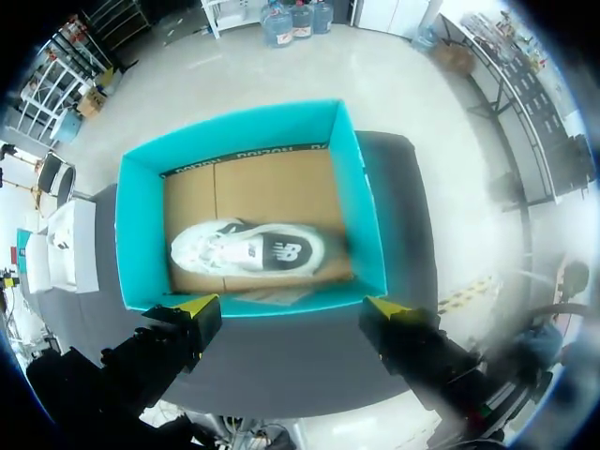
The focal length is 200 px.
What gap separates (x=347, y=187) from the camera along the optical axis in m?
0.321

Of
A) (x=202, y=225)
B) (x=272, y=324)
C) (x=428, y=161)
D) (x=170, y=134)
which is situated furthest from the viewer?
(x=428, y=161)

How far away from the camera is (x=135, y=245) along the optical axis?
282 mm

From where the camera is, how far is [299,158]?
0.394 meters

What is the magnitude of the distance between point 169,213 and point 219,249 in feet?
0.667

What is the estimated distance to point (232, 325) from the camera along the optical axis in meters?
0.367

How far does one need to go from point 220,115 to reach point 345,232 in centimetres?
30.2

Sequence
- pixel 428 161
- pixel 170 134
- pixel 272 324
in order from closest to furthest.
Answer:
1. pixel 170 134
2. pixel 272 324
3. pixel 428 161

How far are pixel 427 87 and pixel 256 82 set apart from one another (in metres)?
0.574

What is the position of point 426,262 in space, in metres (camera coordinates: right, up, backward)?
(0.297, -0.083, -0.368)

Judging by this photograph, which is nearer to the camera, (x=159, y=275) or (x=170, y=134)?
(x=170, y=134)

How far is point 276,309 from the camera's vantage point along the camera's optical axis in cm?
23.0

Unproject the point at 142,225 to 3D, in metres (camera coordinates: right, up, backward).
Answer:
(-0.301, 0.001, -0.308)

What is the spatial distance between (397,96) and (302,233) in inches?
19.69

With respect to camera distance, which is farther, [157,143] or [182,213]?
[182,213]

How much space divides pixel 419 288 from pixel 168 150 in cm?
59.0

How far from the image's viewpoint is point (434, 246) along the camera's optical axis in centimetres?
38.8

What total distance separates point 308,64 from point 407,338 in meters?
0.649

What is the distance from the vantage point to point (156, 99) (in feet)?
1.457

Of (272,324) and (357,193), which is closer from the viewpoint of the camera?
(357,193)

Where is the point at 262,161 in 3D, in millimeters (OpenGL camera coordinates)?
(-67, 135, -396)

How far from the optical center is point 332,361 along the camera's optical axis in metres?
0.352

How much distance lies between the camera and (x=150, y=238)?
0.331 m
